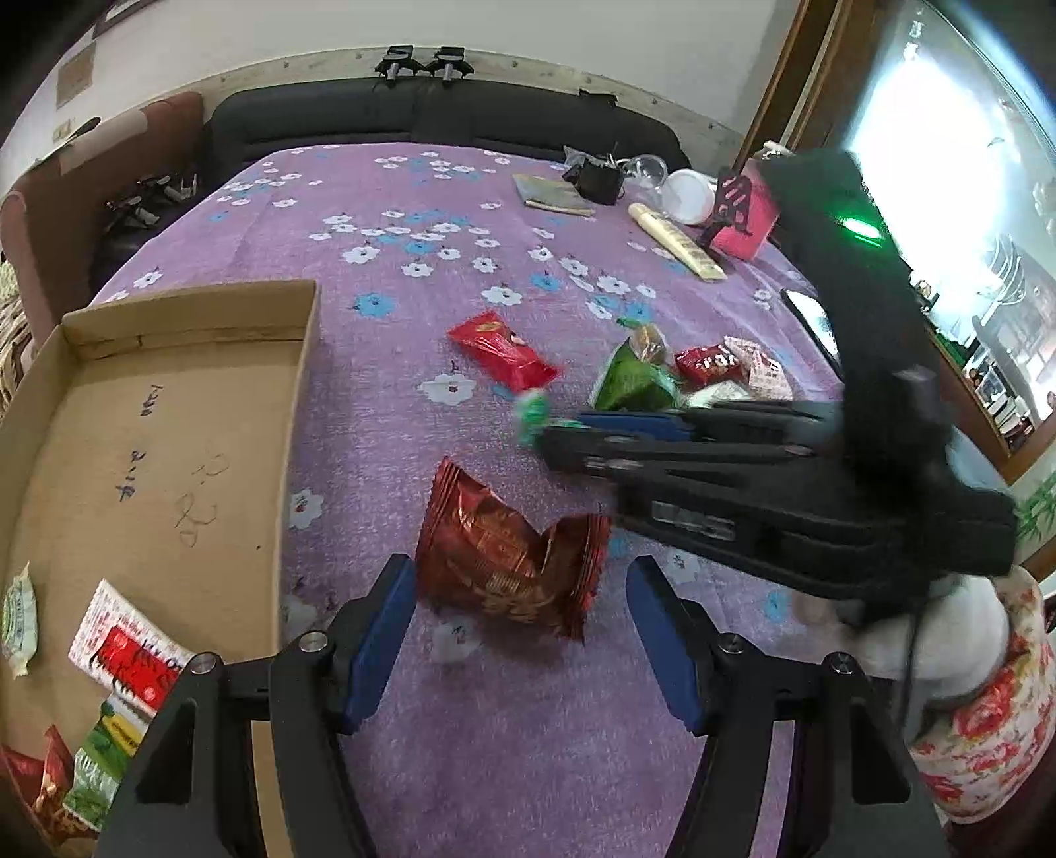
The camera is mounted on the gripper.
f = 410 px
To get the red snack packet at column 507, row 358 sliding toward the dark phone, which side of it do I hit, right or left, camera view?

Left.

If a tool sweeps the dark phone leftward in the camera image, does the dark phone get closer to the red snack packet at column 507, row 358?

Yes.

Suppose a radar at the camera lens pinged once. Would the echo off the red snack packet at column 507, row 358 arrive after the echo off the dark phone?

No.

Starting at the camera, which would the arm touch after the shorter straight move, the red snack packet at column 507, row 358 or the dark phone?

The red snack packet.

